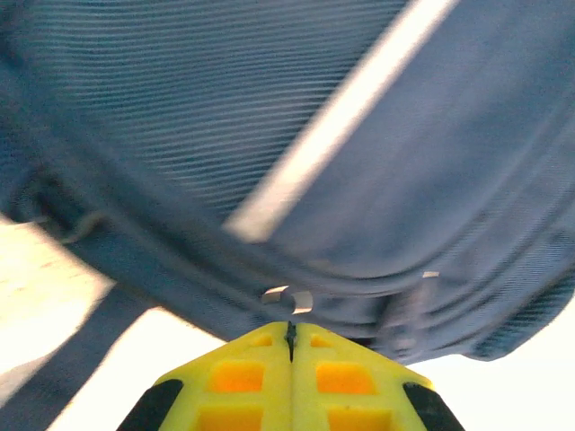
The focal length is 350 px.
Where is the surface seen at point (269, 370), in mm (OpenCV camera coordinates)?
(-4, 30, 68)

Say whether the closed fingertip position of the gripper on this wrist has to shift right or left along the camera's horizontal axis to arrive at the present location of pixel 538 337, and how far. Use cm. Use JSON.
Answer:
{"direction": "right", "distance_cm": 16.8}

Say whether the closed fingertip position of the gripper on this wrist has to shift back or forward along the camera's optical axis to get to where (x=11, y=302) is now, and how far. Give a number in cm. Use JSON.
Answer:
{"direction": "forward", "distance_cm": 8.9}

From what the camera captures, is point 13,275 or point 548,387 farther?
point 548,387

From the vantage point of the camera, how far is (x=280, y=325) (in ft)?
0.29

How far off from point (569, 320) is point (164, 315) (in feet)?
0.88

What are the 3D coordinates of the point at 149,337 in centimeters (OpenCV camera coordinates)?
(-7.6, 6.7, 19.1)

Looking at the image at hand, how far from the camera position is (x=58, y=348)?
0.598 feet

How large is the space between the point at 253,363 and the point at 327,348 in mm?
16

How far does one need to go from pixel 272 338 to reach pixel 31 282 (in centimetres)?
17.0

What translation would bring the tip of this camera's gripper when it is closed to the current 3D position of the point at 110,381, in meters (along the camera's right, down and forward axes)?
(-0.095, 0.054, 0.091)

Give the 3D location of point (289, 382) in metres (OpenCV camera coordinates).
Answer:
(0.000, 0.030, 0.063)

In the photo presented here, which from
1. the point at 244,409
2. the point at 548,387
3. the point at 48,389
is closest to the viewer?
the point at 244,409

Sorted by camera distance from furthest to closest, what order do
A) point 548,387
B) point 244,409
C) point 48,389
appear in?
1. point 548,387
2. point 48,389
3. point 244,409

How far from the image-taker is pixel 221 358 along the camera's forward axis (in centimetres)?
7.1

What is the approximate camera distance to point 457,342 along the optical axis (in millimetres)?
212

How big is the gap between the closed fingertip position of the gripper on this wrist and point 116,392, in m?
0.14

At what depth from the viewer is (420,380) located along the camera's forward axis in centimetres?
6.3

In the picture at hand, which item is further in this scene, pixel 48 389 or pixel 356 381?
pixel 48 389

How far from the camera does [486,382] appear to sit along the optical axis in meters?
0.22

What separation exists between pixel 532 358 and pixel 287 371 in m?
0.24

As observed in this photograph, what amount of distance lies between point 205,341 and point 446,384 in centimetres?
15.1

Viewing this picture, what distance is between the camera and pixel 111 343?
0.614 feet

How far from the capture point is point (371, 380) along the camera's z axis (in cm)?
6.6

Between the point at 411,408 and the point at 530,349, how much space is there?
9.19 inches

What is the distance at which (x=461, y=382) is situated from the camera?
0.22m
